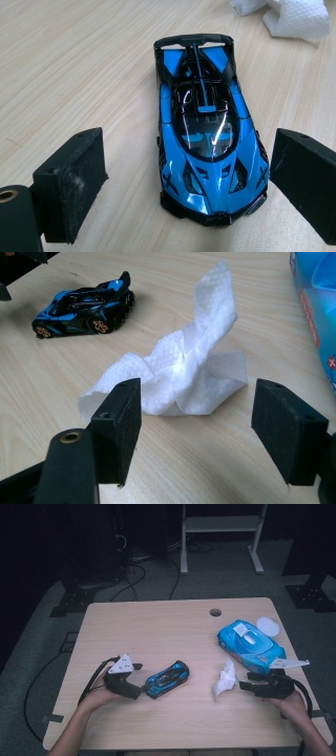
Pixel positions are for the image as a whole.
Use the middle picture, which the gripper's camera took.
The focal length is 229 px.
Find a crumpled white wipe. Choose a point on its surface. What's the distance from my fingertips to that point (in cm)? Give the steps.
Where the fingertips would meet: pixel (192, 391), depth ≈ 11.2 cm
Crumpled white wipe: pixel (184, 367), depth ≈ 13.5 cm
Forward = object depth − fingertip depth = 13.5 − 11.2 = 2.3 cm
Right of the fingertips ≈ -0.3 cm
Down from the fingertips ≈ -1.3 cm
Straight-line distance = √(forward² + right² + down²) = √(2.3² + (-0.3)² + (-1.3)²) = 2.7 cm
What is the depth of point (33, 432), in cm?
19.4
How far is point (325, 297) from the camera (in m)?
0.123
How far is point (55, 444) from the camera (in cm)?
6.1
